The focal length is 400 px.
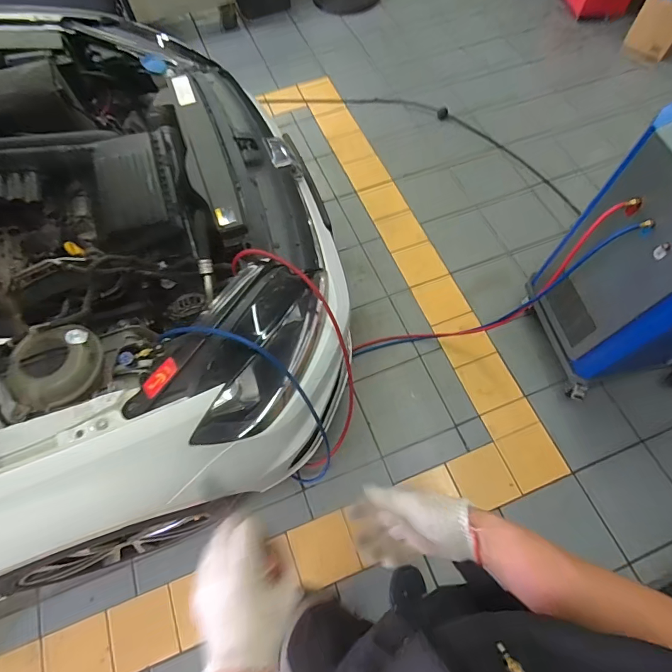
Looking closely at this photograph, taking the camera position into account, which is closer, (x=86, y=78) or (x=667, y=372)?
(x=86, y=78)

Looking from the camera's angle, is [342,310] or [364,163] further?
[364,163]

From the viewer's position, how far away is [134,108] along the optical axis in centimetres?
138.9

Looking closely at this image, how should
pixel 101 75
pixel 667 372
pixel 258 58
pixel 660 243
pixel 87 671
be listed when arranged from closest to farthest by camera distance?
pixel 660 243, pixel 87 671, pixel 101 75, pixel 667 372, pixel 258 58

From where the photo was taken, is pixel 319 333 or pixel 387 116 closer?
pixel 319 333

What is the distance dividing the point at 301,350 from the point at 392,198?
1178mm

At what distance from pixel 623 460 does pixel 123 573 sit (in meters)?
1.782

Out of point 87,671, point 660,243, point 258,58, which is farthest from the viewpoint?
point 258,58

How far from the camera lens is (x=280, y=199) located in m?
1.112

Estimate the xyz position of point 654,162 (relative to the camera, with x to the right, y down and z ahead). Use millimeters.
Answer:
(748, -408, 943)

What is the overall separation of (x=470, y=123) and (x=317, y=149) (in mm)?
856

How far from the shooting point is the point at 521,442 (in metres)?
1.464

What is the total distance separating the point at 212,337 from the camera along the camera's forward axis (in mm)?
841

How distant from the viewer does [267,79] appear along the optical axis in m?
2.322

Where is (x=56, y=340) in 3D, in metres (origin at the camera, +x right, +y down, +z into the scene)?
(-0.525, 0.009, 0.752)

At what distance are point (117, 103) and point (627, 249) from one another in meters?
1.648

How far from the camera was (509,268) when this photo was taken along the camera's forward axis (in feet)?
5.761

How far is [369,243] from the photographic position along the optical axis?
1.831 m

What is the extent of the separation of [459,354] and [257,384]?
3.155 feet

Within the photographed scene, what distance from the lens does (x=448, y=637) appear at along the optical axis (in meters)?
0.367

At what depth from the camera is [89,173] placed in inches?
39.68

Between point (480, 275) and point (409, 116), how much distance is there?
0.940 metres

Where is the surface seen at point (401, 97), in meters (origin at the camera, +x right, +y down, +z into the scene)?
(0.359, -1.303, 2.187)
